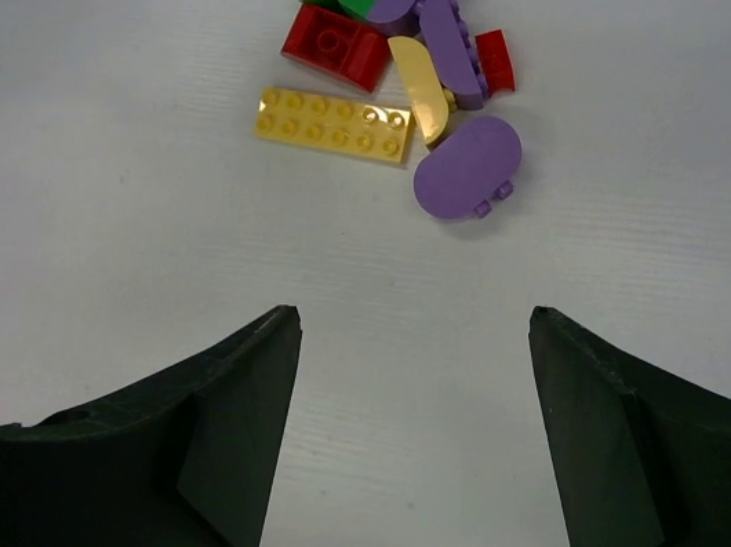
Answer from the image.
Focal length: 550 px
> Need the red lego seen at (328, 42)'s length.
5.9 cm end to end.
> How wide is the red lego seen at (328, 42) where the fingers would close on it?
Around 3.2 cm across.
> Tell me the distance from the viewpoint to the red lego seen at (328, 42).
Roughly 32.0 cm from the viewpoint.
